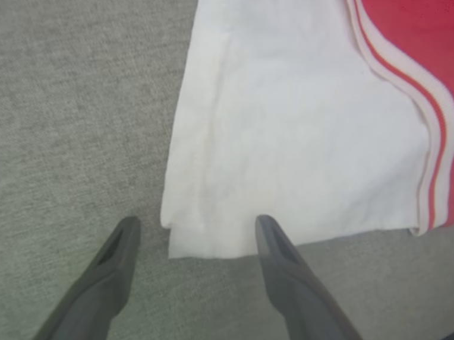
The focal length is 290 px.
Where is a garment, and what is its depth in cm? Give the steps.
Pixel: (302, 139)
Opposite edges: (173, 128), (426, 128)
Apparent size = 426 − 173 = 253 px
True size ≈ 10.9 cm
Depth = focal length × true size / apparent size = 290 × 10.9 / 253 = 12.5 cm
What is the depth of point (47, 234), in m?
0.11
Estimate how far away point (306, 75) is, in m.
0.13
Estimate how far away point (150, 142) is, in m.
0.12
